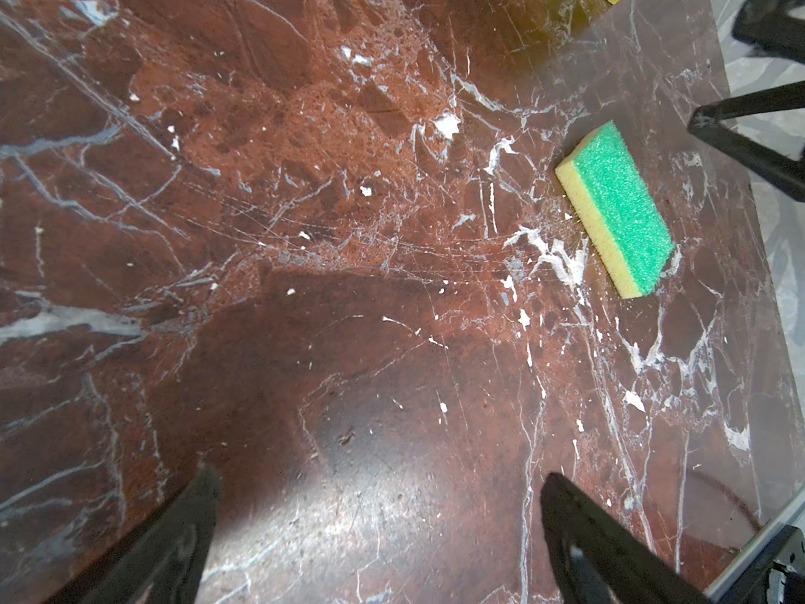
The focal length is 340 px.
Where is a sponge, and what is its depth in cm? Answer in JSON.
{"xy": [598, 177], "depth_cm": 25.3}
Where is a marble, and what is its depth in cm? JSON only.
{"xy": [246, 254], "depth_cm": 14.4}
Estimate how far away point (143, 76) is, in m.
0.135
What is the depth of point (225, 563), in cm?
12.5
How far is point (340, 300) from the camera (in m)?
0.161
